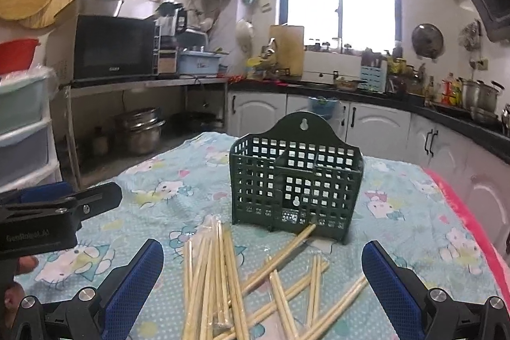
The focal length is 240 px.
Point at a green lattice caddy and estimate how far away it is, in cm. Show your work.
Pixel: (295, 175)
Edge pixels: (230, 161), (361, 182)
Size in pixels = sqrt((361 - 230)^2 + (182 - 161)^2) = 133 px
Physical size ≈ 17.6 cm
Distance = focal length * physical size / size in pixels = 240 * 17.6 / 133 = 31.8 cm
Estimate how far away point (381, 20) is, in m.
1.65
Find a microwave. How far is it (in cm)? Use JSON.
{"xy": [89, 47], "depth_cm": 63.1}
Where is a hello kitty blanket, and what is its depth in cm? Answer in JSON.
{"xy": [405, 209], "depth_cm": 40.8}
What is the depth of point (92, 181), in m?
0.78
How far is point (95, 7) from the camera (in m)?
0.59
